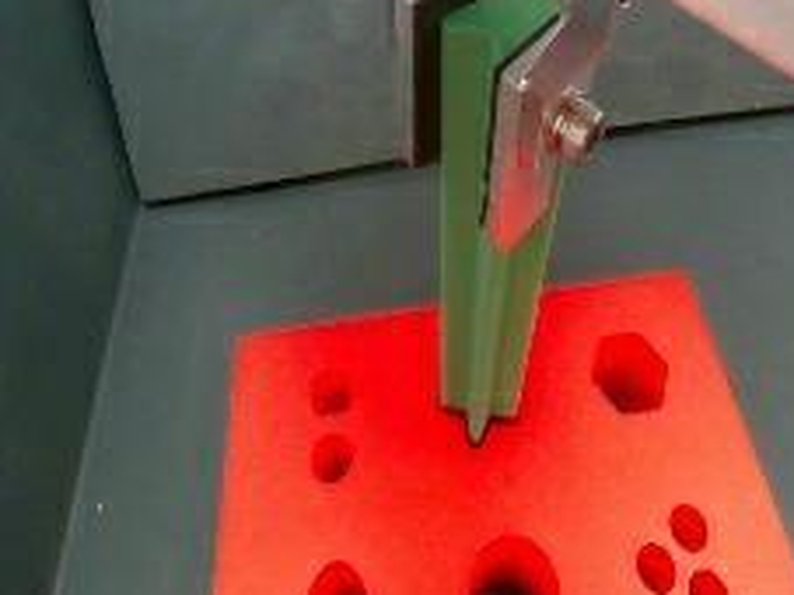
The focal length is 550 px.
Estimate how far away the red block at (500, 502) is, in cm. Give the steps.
Physical size ≈ 22.7 cm
Edge pixels: (225, 502), (771, 502)
Size in the image = 771 − 225 = 546 px
Depth = focal length × physical size ÷ size in the image = 550 × 22.7 ÷ 546 = 22.9 cm
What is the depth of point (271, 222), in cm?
37.7
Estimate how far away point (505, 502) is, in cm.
22.8
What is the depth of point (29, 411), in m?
0.271
